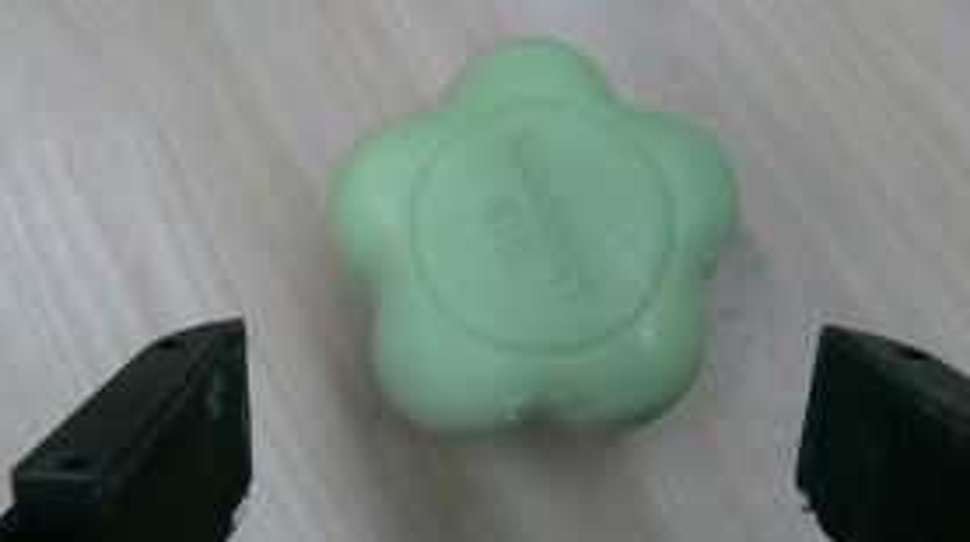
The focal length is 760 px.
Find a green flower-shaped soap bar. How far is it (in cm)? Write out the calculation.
Pixel: (537, 204)
Edge pixels: (342, 245), (734, 226)
Size in pixels = sqrt((734 - 342)^2 + (245 - 226)^2) = 392 px
Actual size: about 5.9 cm
Distance from the camera = focal length * actual size / size in pixels = 760 * 5.9 / 392 = 11.4 cm
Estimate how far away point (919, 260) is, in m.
0.147
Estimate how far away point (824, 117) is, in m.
0.150
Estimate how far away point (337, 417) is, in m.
0.142
